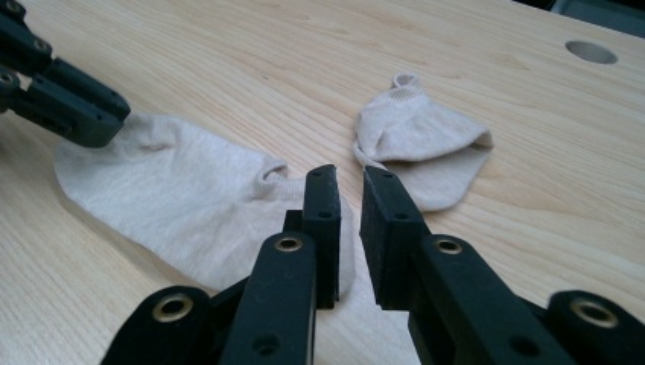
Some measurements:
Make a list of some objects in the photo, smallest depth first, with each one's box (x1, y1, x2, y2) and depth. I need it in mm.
1. light grey sock: [55, 114, 354, 295], 170 mm
2. light grey sock: [353, 73, 493, 211], 187 mm

